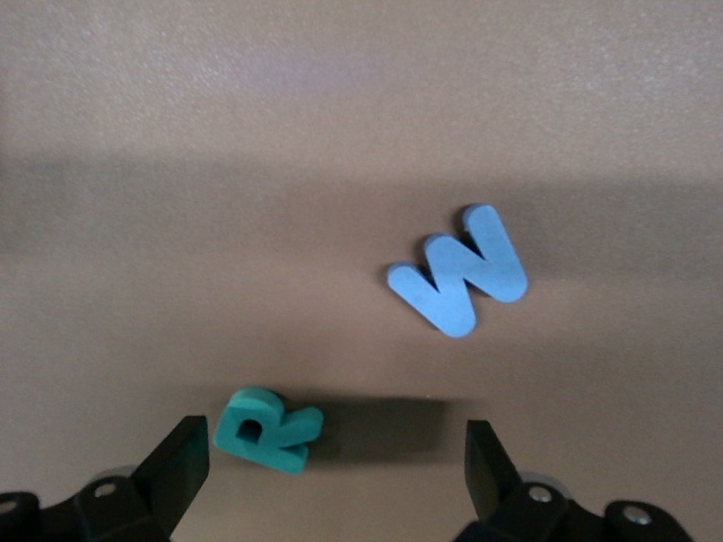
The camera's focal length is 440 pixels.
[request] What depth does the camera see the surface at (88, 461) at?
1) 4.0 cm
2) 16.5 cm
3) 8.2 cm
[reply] 2
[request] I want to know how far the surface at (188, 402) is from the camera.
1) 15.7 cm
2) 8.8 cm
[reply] 1
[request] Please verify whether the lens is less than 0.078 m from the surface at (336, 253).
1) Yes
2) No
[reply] 2
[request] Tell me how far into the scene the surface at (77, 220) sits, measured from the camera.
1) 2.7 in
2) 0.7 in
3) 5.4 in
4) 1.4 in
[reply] 3
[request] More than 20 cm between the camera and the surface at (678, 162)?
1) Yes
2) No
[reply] 2
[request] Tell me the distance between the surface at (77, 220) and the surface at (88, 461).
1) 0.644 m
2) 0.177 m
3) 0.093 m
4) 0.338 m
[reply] 3
